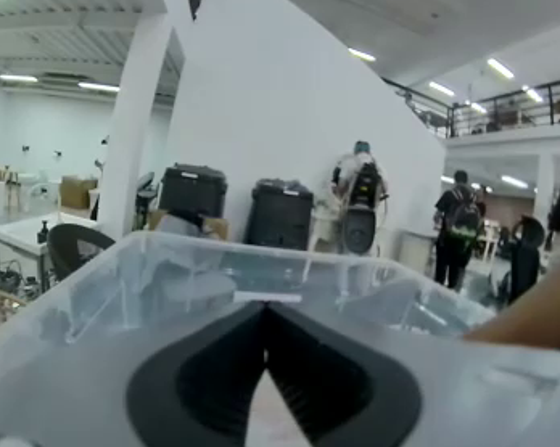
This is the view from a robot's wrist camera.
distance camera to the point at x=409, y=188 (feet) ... 11.4
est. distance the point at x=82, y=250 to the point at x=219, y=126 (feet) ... 6.7
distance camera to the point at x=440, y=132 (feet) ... 18.7
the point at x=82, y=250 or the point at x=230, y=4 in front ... point at x=82, y=250
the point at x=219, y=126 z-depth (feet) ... 8.6
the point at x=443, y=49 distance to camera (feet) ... 17.1
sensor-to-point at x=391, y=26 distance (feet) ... 16.7
